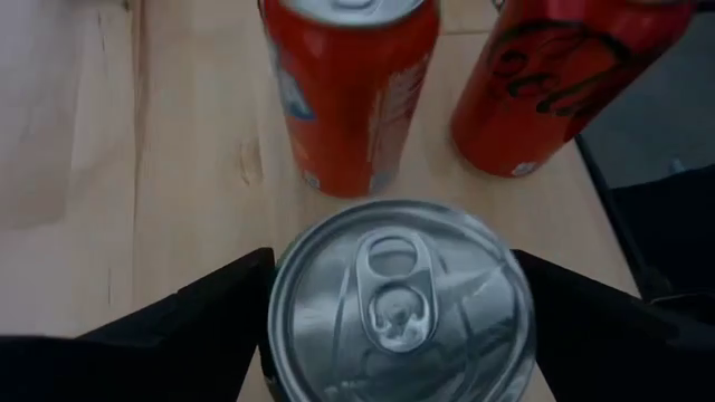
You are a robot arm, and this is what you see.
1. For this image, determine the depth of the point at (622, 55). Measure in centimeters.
12.9 centimeters
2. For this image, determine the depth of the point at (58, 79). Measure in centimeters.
29.7 centimeters
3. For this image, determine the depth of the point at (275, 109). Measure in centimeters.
29.4 centimeters
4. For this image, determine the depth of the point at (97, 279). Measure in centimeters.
23.7 centimeters
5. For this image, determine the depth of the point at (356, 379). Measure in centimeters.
7.3 centimeters
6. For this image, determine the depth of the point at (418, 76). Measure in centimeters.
13.3 centimeters
